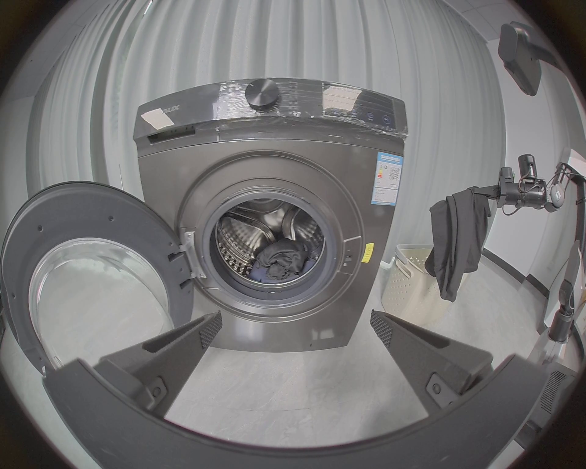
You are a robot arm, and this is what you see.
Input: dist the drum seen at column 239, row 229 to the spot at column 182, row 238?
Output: 33.1 centimetres
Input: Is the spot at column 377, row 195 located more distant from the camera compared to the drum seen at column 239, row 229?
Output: No
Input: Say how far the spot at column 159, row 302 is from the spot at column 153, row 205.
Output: 22.7 centimetres
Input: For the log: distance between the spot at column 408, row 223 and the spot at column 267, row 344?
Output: 119.6 centimetres
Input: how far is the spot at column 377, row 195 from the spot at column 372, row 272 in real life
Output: 21.1 centimetres
